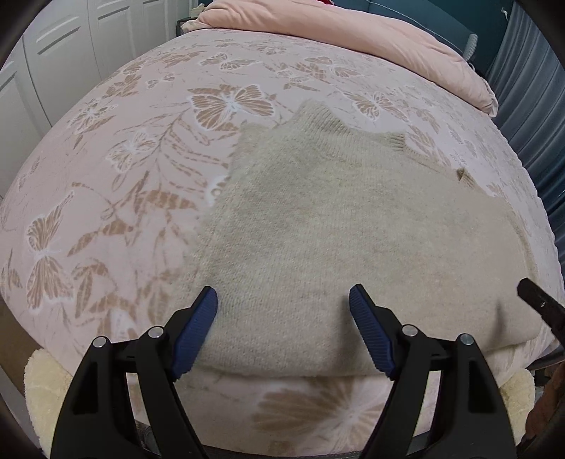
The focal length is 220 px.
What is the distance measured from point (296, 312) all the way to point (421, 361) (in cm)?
8.4

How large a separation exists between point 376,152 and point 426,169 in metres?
0.090

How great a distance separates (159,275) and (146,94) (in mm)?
317

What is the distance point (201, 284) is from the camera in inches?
4.83

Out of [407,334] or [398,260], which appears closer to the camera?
[407,334]

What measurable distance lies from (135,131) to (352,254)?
0.937ft

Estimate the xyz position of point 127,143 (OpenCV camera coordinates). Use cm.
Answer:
(-18.8, -10.5, 20.0)

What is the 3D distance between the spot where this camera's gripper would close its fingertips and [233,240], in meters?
0.043

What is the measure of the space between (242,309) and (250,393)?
0.063 m

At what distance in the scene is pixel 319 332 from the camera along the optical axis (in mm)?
122

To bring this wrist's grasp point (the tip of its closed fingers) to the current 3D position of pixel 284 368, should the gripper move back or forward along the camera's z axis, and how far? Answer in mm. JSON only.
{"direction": "back", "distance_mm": 18}

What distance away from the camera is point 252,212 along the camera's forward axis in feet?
0.497

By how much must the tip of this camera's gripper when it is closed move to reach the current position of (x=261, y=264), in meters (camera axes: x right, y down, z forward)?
(-0.013, -0.013, 0.009)

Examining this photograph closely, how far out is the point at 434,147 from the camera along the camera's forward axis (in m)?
0.308

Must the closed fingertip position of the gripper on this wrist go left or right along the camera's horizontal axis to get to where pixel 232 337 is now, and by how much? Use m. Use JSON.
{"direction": "left", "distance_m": 0.028}

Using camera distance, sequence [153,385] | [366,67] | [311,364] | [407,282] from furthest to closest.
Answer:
[366,67], [407,282], [311,364], [153,385]

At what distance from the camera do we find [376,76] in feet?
1.498

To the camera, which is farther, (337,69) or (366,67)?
(366,67)

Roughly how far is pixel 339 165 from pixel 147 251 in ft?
0.612

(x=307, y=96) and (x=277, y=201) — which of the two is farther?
(x=307, y=96)

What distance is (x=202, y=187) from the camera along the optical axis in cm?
18.7

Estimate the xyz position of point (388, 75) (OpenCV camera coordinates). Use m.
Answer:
(0.337, -0.488, 0.498)

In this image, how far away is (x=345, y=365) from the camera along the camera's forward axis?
0.118 meters

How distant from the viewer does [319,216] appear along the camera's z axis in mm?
167

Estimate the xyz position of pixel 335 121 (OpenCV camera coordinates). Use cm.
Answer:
(6.2, -12.5, 22.4)

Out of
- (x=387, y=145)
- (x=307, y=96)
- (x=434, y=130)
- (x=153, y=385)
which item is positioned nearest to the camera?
(x=153, y=385)

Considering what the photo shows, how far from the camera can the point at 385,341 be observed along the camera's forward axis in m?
0.070
